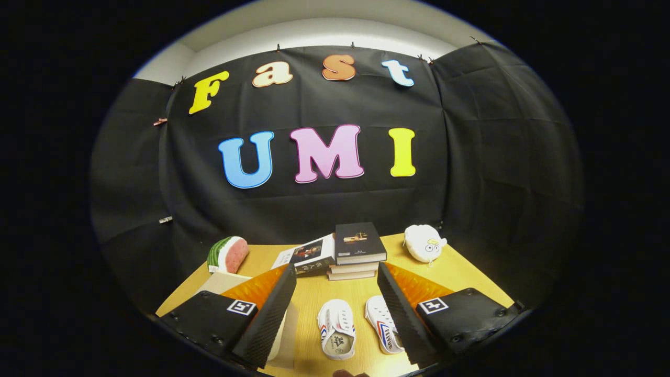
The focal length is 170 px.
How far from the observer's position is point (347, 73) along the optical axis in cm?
77.1

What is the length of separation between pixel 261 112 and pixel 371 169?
72.1 centimetres

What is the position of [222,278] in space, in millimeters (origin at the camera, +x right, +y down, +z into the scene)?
(-308, 251, 319)

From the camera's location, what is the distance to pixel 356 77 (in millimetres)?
786

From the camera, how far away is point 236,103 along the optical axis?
0.720 m

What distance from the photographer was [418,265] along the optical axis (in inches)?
21.84

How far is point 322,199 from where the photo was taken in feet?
3.069

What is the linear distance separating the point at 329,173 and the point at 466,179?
87.6 cm

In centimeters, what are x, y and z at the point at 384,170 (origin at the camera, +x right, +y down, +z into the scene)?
(25.6, -15.9, 94.6)

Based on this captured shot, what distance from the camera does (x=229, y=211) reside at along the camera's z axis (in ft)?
2.814

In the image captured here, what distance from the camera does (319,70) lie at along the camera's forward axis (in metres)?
0.745

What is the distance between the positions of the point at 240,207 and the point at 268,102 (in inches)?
27.34

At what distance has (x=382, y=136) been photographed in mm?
896

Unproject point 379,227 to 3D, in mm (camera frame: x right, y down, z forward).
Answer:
(247, 227, 1020)

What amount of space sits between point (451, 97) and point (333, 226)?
1.290 meters

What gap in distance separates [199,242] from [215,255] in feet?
1.833

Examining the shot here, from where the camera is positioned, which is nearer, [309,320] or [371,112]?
[309,320]

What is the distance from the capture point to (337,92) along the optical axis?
2.618 feet

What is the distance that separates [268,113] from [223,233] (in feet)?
2.804

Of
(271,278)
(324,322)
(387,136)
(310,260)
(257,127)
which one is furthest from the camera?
(387,136)

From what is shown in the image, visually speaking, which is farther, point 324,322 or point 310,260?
point 310,260

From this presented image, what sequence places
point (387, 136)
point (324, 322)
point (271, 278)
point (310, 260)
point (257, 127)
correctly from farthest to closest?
point (387, 136) → point (257, 127) → point (310, 260) → point (324, 322) → point (271, 278)
